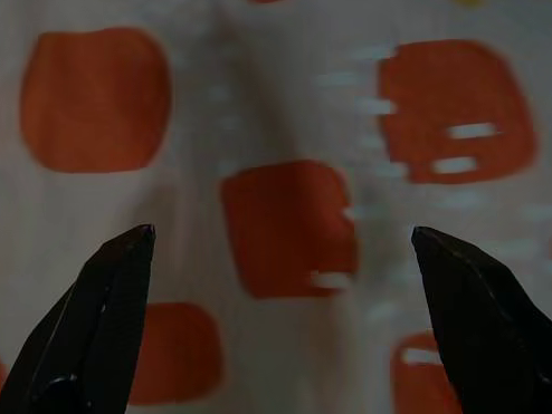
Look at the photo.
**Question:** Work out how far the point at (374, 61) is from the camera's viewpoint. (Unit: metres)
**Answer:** I'd estimate 0.19m.

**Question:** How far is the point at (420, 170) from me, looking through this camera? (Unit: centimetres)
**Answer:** Looks like 18cm.

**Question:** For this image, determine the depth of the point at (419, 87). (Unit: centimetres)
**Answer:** It's about 20cm away.

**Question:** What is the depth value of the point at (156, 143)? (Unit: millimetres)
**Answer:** Around 164mm.

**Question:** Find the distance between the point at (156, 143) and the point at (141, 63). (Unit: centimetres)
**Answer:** About 3cm.

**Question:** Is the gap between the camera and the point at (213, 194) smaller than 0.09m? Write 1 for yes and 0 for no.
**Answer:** 0

